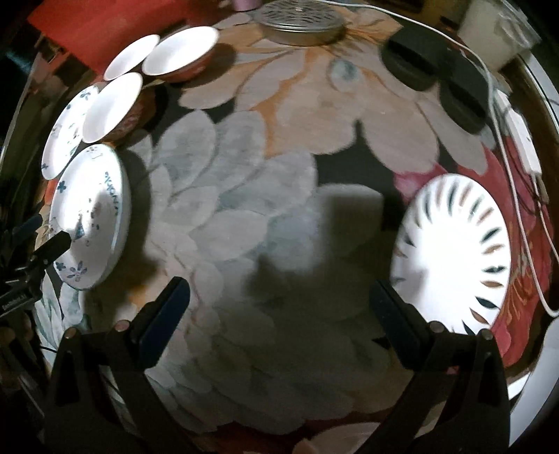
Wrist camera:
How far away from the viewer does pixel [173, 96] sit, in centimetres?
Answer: 23 cm
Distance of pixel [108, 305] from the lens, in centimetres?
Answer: 20 cm
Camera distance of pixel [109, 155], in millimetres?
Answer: 195 mm
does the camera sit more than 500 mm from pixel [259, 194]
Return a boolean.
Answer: false
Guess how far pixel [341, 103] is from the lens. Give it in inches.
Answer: 8 in
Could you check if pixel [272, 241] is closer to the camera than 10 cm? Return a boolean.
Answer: false
